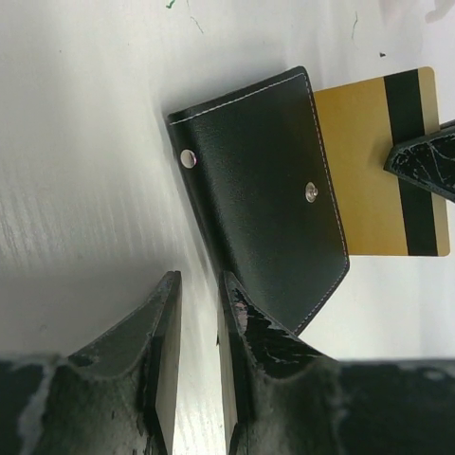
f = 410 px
Query: From the wrist camera's view, on which side of the gripper, right or left, could another object sit while sharing the gold card at (365, 172)'s side?
Result: right
Query: If this photo were printed on thin paper and viewed from the printed side, on which side would the gold card at (365, 172) be: right or left?
Result: right
